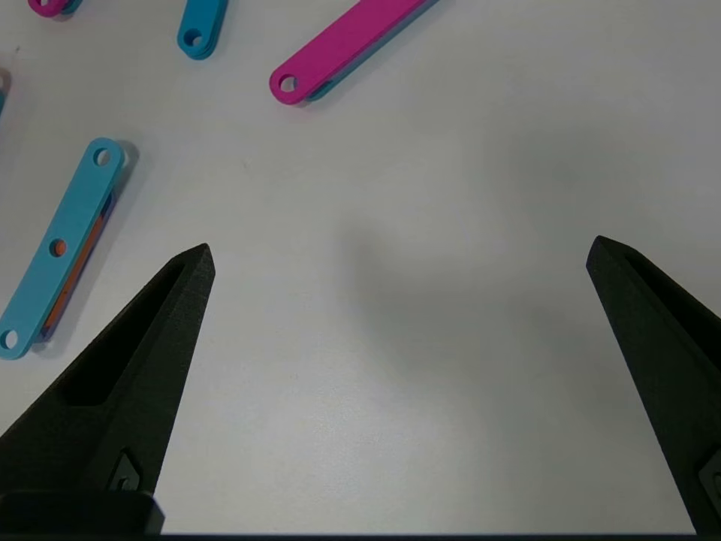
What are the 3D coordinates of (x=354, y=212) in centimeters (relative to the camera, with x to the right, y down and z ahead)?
(-0.3, -2.8, 23.5)

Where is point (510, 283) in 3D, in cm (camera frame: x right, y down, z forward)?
(6.8, 0.6, 22.1)

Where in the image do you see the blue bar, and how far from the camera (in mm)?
(60, 249), 246 mm

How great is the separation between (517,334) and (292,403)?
107mm

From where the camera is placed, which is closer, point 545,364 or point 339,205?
point 545,364

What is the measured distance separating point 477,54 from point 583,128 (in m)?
0.062

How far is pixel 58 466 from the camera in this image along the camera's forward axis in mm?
67

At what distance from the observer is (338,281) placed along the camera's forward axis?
0.231 metres

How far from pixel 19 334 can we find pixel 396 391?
0.184m

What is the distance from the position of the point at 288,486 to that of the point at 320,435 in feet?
0.090

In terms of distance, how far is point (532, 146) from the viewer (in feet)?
0.747

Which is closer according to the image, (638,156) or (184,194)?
(638,156)

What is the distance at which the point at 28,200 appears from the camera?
0.259m

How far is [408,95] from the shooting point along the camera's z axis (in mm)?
239

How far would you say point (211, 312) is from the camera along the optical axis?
0.779 feet

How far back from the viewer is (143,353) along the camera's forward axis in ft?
0.284

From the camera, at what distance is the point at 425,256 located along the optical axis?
0.227m

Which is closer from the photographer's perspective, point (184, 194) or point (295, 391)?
point (295, 391)
